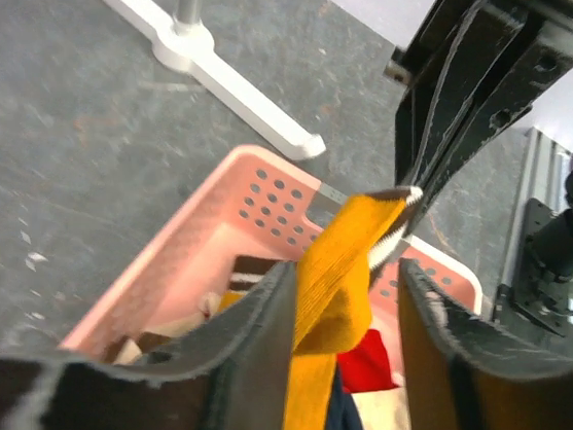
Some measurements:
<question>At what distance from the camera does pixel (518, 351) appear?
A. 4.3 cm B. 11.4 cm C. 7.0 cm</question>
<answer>C</answer>
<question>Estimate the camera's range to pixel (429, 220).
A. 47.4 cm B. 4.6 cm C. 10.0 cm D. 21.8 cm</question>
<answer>A</answer>
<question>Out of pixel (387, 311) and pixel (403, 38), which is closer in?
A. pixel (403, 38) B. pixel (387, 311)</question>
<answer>B</answer>
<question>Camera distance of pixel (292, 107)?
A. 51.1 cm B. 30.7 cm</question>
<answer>A</answer>
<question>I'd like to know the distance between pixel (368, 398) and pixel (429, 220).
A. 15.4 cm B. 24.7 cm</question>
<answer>B</answer>
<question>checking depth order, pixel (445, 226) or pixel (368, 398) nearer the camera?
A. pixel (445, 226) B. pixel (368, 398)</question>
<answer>B</answer>
